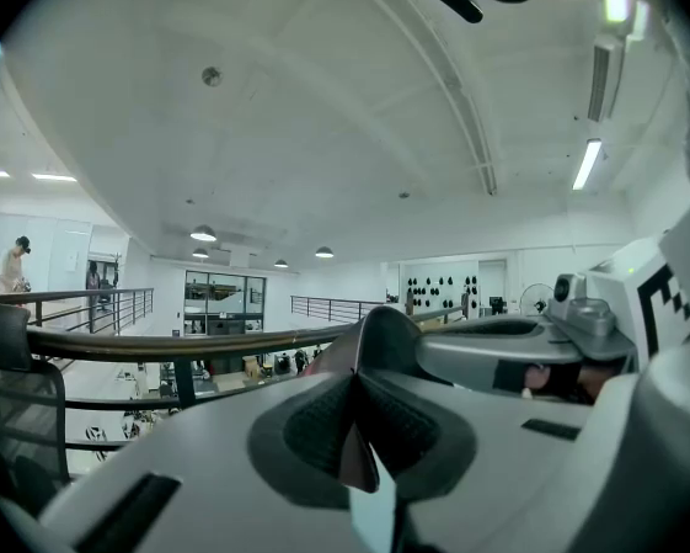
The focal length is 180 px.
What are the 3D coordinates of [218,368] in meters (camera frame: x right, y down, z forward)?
(-4.029, 2.914, 4.893)

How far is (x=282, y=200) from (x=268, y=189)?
45.2cm

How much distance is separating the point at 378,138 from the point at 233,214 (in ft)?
12.07

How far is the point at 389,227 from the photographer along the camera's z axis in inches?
181.12

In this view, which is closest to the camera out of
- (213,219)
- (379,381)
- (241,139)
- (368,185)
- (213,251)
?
(379,381)

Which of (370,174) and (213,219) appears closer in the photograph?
(370,174)

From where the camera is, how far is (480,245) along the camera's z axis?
3.30m

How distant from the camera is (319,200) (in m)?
3.90

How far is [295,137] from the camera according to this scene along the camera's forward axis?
7.494 feet

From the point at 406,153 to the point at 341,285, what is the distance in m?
4.09

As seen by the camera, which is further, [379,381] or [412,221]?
[412,221]

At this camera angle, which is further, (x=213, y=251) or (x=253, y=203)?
(x=213, y=251)

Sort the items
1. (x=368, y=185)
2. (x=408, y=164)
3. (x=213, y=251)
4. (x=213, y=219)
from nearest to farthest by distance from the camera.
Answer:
(x=408, y=164) → (x=368, y=185) → (x=213, y=219) → (x=213, y=251)

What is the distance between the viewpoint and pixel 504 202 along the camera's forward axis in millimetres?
2972

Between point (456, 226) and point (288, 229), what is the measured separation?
4407 mm

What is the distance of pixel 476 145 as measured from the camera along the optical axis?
6.445 feet

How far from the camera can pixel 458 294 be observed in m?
5.00

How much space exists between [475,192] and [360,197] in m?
2.51

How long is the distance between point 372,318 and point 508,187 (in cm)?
453.0

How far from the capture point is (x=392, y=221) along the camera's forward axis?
176.89 inches

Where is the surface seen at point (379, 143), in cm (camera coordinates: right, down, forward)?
(51.1, -203.0, 244.1)

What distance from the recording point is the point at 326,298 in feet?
19.89

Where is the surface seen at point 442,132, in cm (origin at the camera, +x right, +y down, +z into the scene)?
(138.1, -208.3, 207.5)
